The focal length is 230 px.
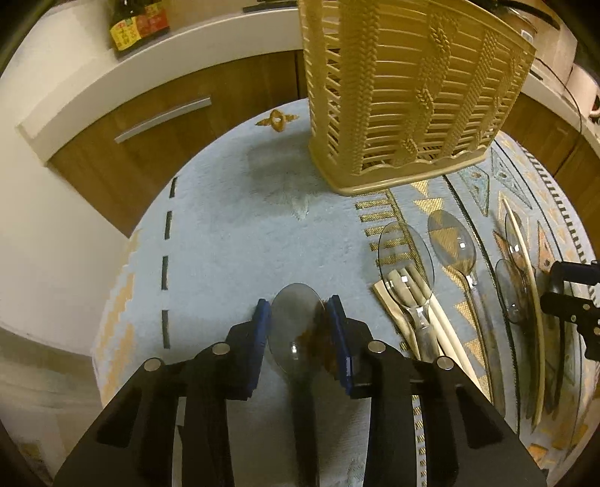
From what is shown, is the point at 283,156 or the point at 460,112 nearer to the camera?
the point at 460,112

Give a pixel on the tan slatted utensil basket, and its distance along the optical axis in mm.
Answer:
(405,93), 90 mm

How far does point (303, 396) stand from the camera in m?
0.11

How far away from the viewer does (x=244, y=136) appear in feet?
0.66

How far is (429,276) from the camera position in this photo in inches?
5.15

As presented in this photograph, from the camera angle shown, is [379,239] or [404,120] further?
[379,239]

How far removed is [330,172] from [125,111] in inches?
10.20

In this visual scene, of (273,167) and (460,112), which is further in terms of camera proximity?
(273,167)

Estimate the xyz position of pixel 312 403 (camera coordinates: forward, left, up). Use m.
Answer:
(0.106, -0.007, -0.085)

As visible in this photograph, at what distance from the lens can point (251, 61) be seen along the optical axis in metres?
0.18

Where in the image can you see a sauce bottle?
(135,22)

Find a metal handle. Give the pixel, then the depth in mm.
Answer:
(161,120), 211 mm

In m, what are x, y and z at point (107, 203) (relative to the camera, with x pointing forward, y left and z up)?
(0.302, 0.347, 0.082)

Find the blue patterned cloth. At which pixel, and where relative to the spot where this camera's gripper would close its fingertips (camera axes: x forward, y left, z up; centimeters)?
[224,232], offset (2.5, 5.2, 4.6)

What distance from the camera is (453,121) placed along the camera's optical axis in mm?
112

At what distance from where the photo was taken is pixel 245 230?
155 millimetres

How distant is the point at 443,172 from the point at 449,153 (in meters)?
0.02

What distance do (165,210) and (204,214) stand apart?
0.04 meters

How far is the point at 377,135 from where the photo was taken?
0.387 ft

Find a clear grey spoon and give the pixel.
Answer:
(294, 321)

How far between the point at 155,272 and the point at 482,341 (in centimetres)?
23.5

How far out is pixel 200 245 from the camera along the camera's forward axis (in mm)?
153
